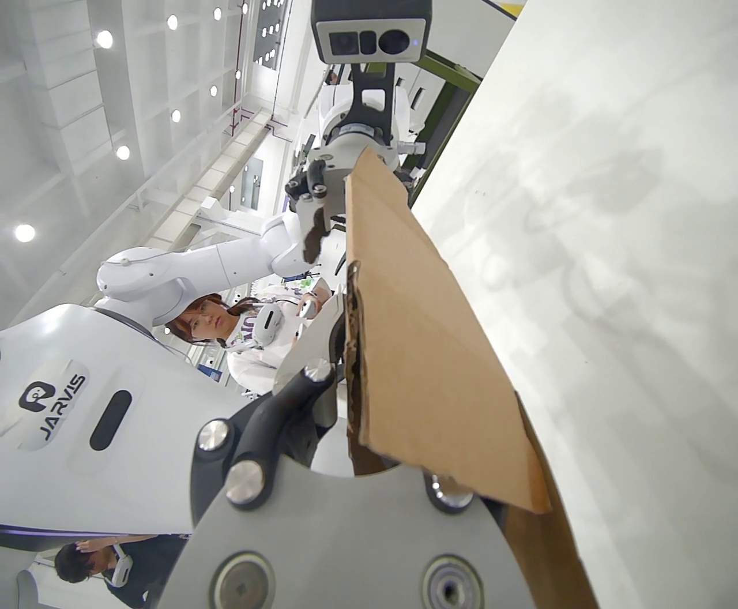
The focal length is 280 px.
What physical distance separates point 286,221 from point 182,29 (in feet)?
20.50

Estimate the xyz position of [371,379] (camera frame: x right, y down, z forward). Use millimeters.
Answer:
(2, 21, 65)

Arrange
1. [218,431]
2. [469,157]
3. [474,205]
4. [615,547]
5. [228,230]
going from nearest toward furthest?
[218,431]
[615,547]
[474,205]
[469,157]
[228,230]

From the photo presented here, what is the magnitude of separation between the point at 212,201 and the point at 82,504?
20.146 feet

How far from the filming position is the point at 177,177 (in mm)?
5259

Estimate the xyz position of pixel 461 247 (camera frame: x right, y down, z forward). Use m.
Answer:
(0.147, -0.062, 0.410)

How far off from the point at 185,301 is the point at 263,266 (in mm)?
168

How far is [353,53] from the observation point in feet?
0.54

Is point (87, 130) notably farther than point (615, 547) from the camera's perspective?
Yes

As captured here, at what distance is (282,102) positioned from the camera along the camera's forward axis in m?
6.06

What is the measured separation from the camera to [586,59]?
252mm

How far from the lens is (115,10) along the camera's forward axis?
10.133ft

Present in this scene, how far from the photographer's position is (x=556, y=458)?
8.11 inches

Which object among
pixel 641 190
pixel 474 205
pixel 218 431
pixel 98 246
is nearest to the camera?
pixel 218 431

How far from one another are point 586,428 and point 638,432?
3.6 centimetres

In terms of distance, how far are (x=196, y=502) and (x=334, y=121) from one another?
0.28 meters

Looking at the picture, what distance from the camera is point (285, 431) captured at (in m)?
0.07

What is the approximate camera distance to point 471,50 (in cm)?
109.4

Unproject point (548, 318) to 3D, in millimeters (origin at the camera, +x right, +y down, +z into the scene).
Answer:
(170, 28, 245)

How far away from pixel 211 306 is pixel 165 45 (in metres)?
5.59

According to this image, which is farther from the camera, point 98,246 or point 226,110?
point 226,110

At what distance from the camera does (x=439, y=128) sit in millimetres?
1056

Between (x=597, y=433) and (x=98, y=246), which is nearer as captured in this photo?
(x=597, y=433)
